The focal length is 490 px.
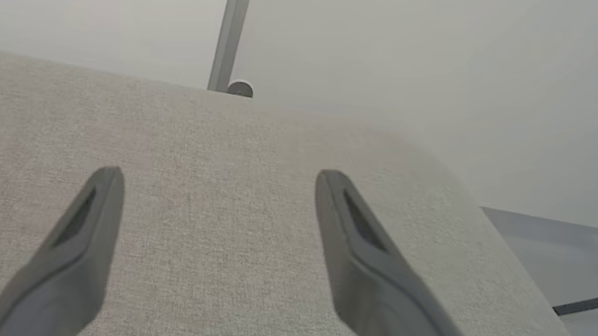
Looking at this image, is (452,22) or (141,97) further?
(452,22)

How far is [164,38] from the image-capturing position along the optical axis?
0.658 m

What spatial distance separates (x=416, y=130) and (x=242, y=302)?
0.689m

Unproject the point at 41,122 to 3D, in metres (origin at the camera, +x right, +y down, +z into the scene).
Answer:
(-0.190, -0.032, 0.336)

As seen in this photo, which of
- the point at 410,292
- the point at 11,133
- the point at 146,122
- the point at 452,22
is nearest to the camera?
the point at 410,292

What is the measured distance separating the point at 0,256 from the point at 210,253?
0.383 ft

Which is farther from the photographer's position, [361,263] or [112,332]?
[112,332]

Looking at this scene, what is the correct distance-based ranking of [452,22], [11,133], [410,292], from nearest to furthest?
[410,292] → [11,133] → [452,22]

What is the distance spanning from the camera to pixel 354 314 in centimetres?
8.8

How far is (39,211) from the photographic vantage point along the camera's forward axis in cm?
27.2

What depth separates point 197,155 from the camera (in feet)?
1.224

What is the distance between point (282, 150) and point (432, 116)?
1.763 ft

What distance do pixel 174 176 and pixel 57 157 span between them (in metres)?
0.081

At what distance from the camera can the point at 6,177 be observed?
0.283 metres

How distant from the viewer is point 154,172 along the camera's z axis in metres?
0.338

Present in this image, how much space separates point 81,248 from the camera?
83mm

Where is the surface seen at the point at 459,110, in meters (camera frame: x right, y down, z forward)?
(0.274, -0.103, 0.900)

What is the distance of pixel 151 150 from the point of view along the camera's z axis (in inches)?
14.09

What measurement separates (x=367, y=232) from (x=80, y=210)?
0.176 feet

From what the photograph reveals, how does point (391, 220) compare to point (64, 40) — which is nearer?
point (391, 220)

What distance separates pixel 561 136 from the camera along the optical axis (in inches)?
37.92

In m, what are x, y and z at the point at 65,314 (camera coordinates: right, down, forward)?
(-0.038, 0.024, 0.079)

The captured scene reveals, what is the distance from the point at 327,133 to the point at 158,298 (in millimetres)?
271
